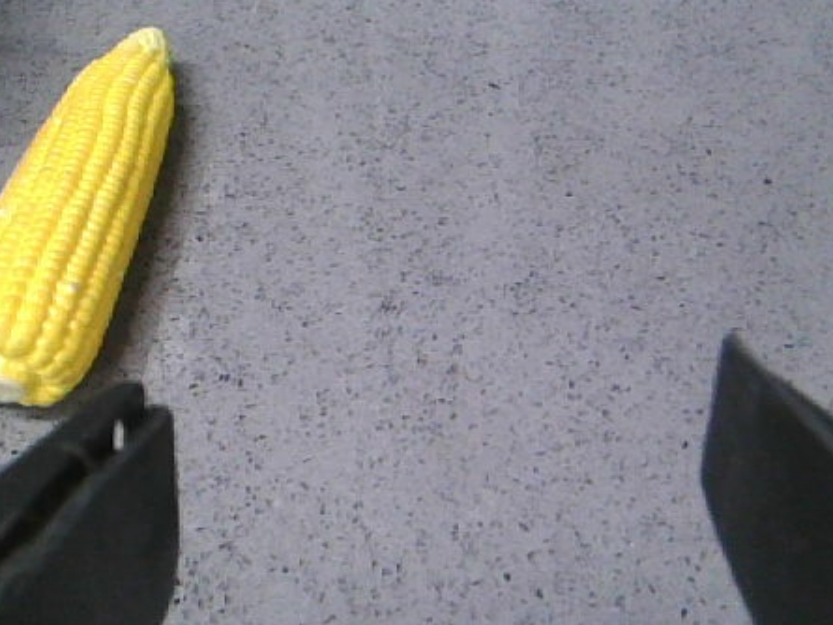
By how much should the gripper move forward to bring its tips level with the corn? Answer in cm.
18.9 cm
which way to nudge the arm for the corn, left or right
left
